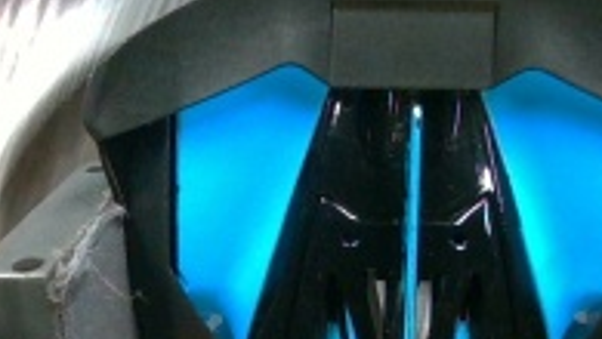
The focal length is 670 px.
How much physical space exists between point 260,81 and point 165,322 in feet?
0.11

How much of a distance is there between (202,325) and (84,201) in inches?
0.84

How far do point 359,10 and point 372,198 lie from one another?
0.02 m

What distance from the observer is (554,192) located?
0.08 m

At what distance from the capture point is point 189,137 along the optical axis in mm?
80

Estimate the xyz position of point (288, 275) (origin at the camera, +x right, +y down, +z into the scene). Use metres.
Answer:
(-0.001, 0.013, 0.079)

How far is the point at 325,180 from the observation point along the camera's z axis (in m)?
0.08

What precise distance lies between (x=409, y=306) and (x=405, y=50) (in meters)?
0.03

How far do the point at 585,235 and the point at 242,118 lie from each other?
4.3 cm

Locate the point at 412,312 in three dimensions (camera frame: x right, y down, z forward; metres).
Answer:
(0.013, 0.017, 0.077)

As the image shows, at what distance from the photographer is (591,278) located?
77 millimetres

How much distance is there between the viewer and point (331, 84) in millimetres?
75

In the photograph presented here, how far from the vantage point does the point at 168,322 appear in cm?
8.4

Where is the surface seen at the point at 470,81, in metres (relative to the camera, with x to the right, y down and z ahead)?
(0.019, -0.010, 0.074)

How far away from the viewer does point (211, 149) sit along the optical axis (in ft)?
0.26

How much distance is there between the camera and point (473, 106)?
75 mm

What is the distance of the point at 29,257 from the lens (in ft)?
0.24
